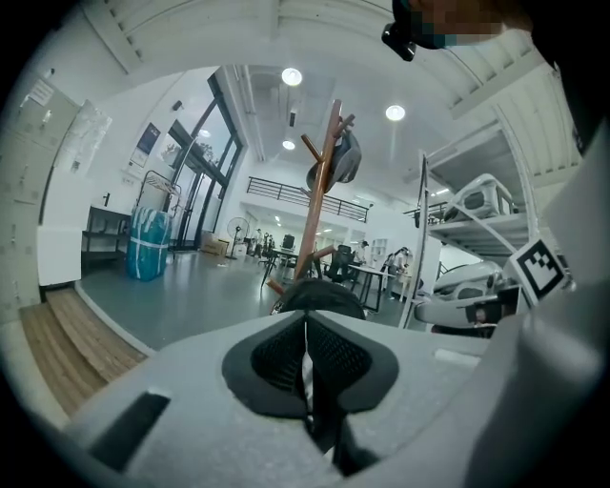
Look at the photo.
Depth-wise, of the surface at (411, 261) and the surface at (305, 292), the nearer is the surface at (305, 292).
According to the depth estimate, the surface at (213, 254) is 4.09 meters from the camera.
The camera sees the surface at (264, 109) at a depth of 3.64 meters.
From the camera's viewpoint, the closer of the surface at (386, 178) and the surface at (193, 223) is the surface at (193, 223).
